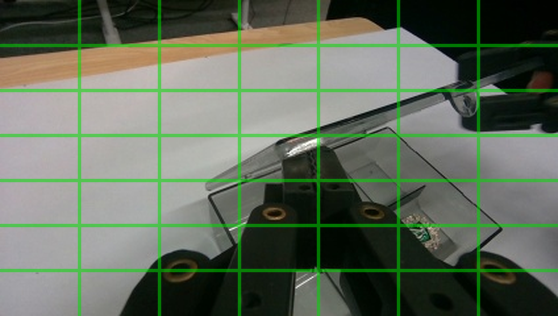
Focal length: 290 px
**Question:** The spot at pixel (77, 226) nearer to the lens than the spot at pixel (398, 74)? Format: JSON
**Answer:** {"result": true}

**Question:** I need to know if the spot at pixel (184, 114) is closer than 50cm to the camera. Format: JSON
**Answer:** {"result": true}

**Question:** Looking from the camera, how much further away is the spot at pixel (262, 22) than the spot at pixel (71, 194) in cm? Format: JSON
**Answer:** {"result_cm": 168.0}

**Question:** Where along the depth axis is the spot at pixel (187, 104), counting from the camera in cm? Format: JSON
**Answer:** {"result_cm": 31.5}

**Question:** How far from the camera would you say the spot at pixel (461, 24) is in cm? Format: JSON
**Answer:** {"result_cm": 87.9}

